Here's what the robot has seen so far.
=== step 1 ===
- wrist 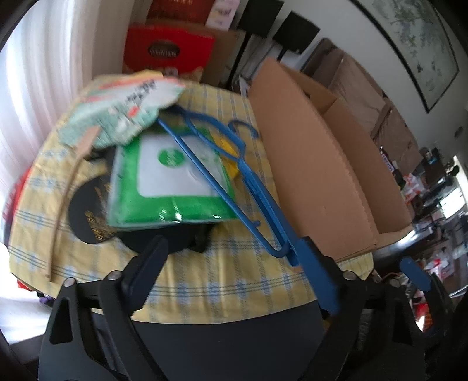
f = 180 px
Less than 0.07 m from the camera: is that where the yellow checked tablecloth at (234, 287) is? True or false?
False

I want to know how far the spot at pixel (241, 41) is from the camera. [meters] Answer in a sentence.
The distance between the lens and the spot at pixel (241, 41) is 0.679 m.

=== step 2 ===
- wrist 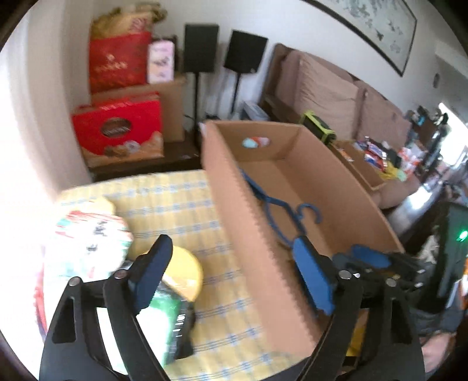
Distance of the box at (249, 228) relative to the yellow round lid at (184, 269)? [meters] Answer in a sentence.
The 3D distance between the yellow round lid at (184, 269) and the box at (249, 228) comes to 0.101 m.

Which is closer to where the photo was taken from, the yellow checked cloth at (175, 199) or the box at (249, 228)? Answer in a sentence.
Comparing the yellow checked cloth at (175, 199) with the box at (249, 228), the nearer to the camera is the box.

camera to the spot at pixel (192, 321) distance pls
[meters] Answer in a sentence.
The estimated depth of the spot at pixel (192, 321) from the camera is 0.185 m.

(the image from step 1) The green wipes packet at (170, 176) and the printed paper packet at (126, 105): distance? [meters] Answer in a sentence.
The vector from the green wipes packet at (170, 176) to the printed paper packet at (126, 105) has a length of 0.114 m.

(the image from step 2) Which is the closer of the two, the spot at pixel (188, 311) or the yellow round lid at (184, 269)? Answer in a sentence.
Comparing how far the spot at pixel (188, 311) and the yellow round lid at (184, 269) are from the camera, the nearer is the spot at pixel (188, 311).

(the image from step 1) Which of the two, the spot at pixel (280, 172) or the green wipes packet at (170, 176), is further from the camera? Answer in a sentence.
For the spot at pixel (280, 172) versus the green wipes packet at (170, 176), the deeper object is the spot at pixel (280, 172).

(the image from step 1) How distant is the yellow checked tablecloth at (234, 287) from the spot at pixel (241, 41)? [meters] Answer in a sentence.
Taking depth into account, the spot at pixel (241, 41) and the yellow checked tablecloth at (234, 287) are 0.985 m apart.

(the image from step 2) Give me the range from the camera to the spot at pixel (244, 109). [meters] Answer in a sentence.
The distance between the lens and the spot at pixel (244, 109) is 1.052 m.

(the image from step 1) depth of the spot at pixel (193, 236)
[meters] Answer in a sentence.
The estimated depth of the spot at pixel (193, 236) from the camera is 0.152 m.

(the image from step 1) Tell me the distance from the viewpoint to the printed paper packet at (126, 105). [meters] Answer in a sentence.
The distance from the camera to the printed paper packet at (126, 105) is 0.172 m.

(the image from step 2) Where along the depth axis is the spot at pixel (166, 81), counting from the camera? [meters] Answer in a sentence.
The photo places the spot at pixel (166, 81) at a depth of 0.542 m.

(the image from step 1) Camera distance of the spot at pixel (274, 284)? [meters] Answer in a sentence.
Seen from the camera, the spot at pixel (274, 284) lies at a depth of 0.172 m.

